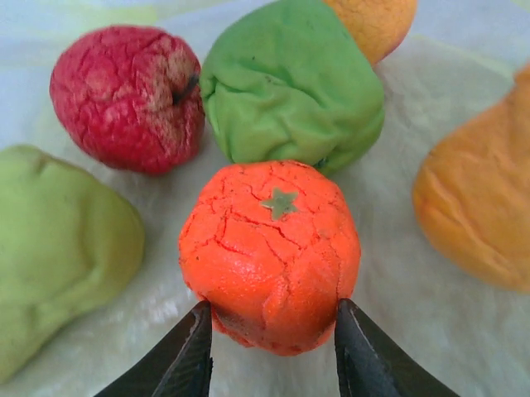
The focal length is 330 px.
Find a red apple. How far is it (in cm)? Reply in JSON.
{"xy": [123, 95], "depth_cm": 12.3}
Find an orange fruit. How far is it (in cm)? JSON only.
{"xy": [269, 248], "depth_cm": 9.0}
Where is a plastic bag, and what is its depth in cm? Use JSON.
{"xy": [397, 281], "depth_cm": 12.8}
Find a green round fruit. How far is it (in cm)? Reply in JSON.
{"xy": [290, 83], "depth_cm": 11.1}
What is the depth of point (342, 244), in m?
0.10
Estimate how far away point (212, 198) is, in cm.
10.2
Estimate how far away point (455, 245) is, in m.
0.11
